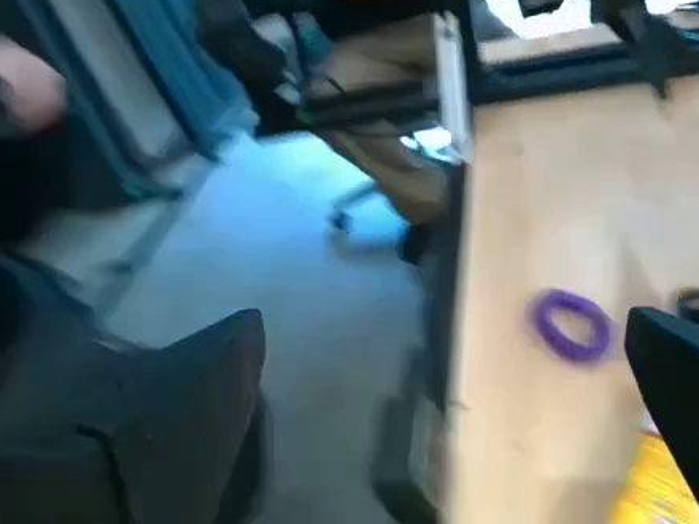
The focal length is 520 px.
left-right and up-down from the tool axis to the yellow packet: Right: 10 cm / down: 14 cm.
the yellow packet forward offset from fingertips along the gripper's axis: 8 cm.
